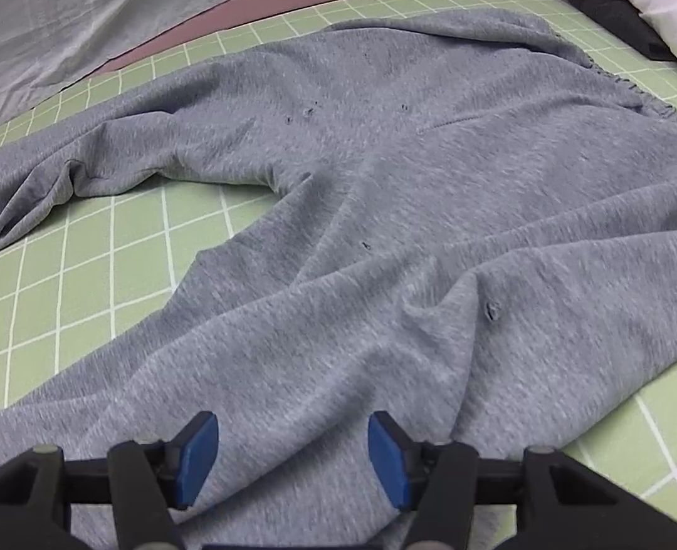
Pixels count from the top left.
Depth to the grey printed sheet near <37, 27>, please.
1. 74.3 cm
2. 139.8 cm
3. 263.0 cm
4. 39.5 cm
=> 4.
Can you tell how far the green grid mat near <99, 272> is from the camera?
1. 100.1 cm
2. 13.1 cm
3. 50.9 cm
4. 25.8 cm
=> 4.
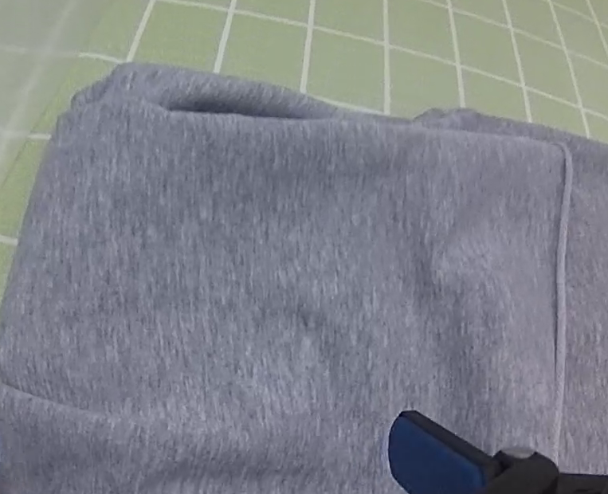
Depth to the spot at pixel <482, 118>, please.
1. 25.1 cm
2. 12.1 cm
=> 1.
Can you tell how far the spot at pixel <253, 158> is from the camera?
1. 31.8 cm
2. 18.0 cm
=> 2.
